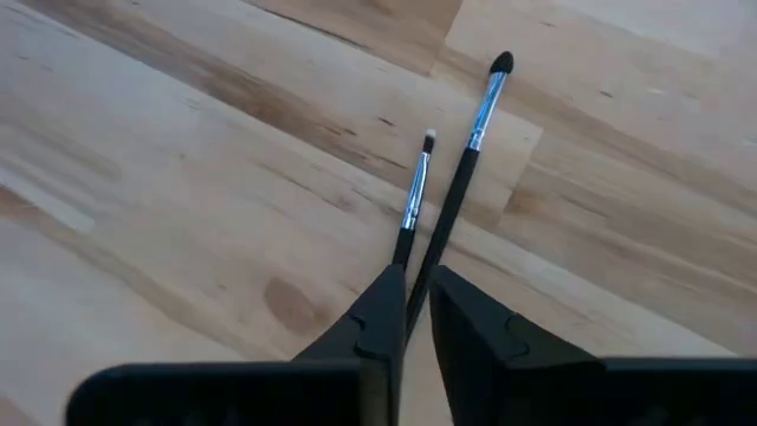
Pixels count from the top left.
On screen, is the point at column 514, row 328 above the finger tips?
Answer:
no
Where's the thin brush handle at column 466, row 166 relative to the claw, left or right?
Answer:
right
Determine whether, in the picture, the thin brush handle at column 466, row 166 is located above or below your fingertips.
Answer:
above
